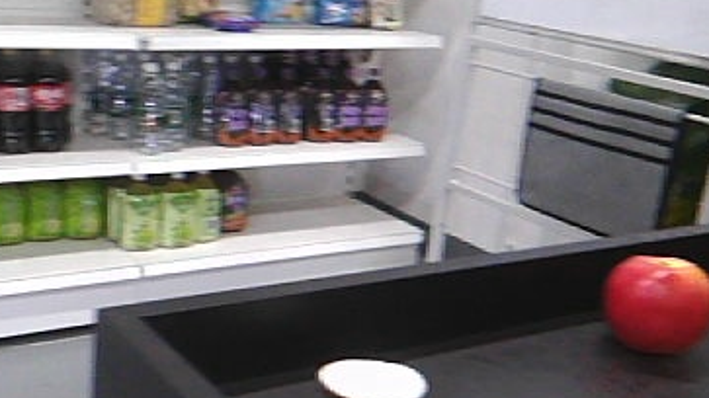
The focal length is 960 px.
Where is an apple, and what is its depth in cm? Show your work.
Pixel: (659, 299)
Edge pixels: (661, 256), (661, 354)
Size in pixels = 354 − 256 = 98 px
Real size ≈ 9.0 cm
Depth = focal length × real size ÷ size in pixels = 960 × 9.0 ÷ 98 = 88.2 cm
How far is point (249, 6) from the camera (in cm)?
288.1
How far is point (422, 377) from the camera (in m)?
0.806
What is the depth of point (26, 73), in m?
2.453
